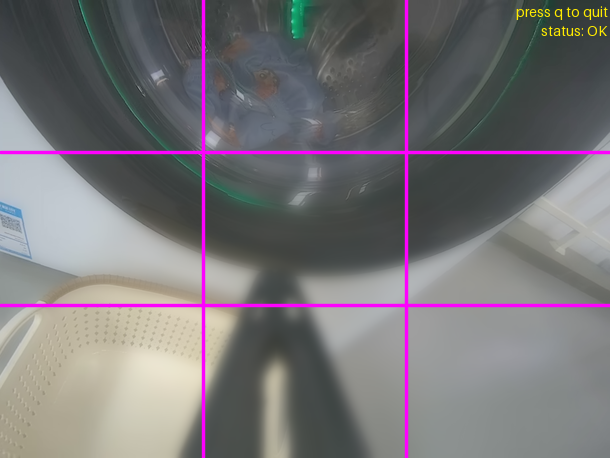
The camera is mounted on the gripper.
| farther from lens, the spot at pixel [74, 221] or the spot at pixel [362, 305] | spot at pixel [362, 305] |
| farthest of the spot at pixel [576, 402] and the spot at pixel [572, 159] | spot at pixel [576, 402] |
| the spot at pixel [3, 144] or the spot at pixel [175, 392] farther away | spot at pixel [175, 392] |
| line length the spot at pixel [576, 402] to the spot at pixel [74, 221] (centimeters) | 121.1 |
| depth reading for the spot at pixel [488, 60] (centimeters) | 23.5 |
